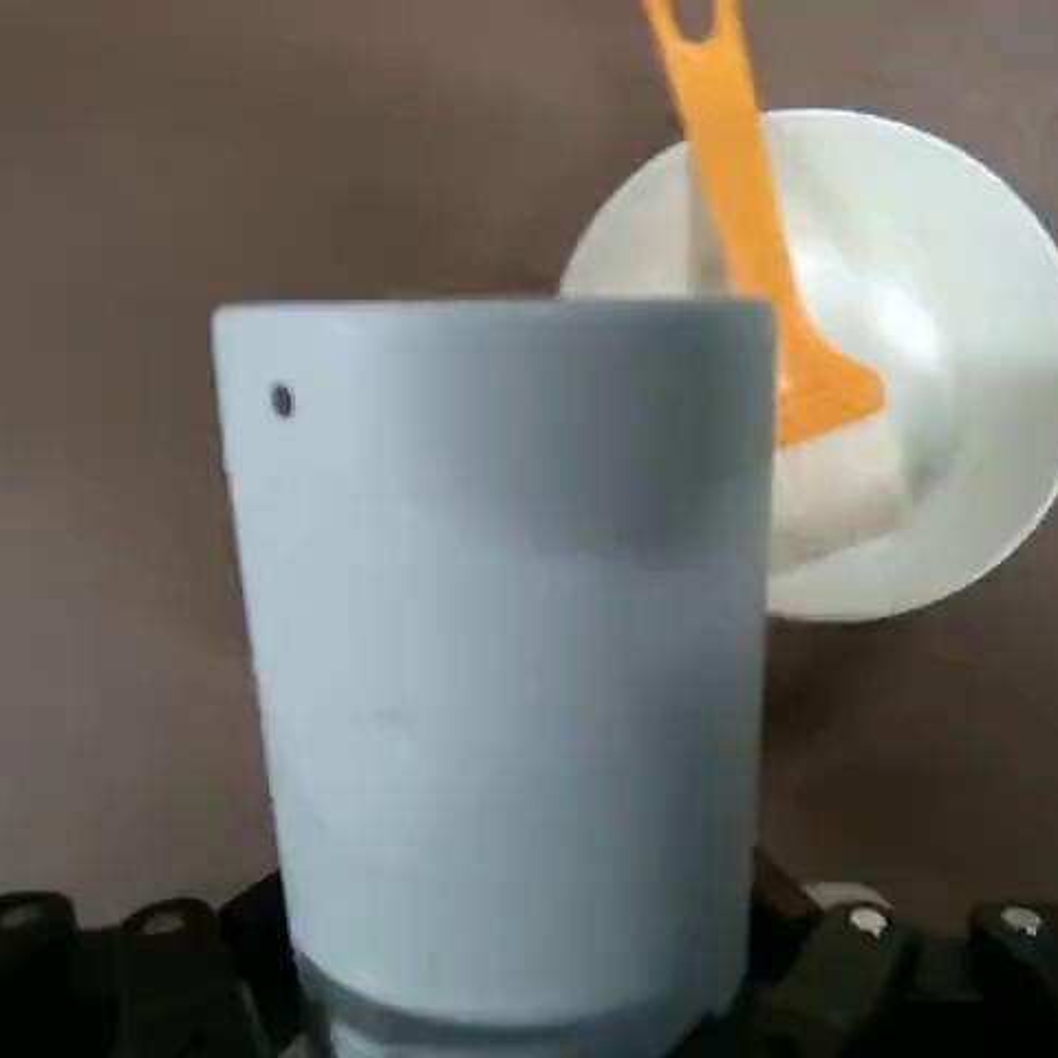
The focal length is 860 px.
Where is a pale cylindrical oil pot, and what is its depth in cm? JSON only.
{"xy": [508, 640], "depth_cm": 7.2}
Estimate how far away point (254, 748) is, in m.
0.23
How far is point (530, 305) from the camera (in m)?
0.07
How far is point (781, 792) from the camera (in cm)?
22.1
